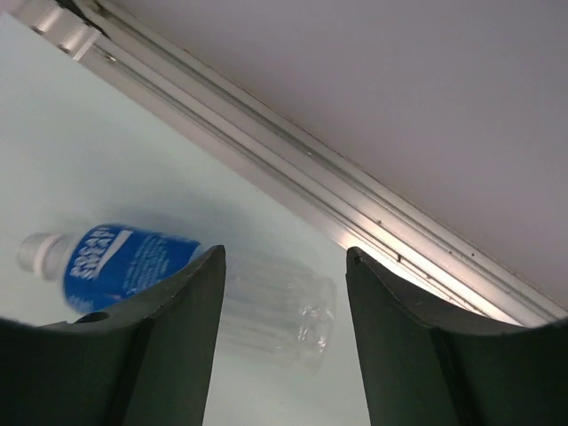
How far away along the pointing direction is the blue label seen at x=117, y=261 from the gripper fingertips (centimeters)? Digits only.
2
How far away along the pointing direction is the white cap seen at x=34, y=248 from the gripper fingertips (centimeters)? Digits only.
5
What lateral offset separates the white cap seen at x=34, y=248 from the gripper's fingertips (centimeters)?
left by 17
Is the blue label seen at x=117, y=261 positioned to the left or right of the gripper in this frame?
left
